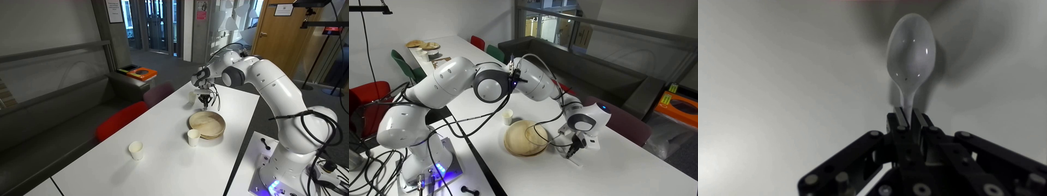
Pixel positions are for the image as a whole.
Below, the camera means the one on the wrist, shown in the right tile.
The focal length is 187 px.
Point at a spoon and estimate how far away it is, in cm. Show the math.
Position in the image: (912, 52)
Endpoints: (911, 13), (911, 110)
Size in the image = 110 - 13 = 97 px
Actual size ≈ 7.8 cm
Distance = focal length × actual size / size in the image = 187 × 7.8 / 97 = 15.0 cm
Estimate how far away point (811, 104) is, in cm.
19.4
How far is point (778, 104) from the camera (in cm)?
20.4
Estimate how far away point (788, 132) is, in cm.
21.0
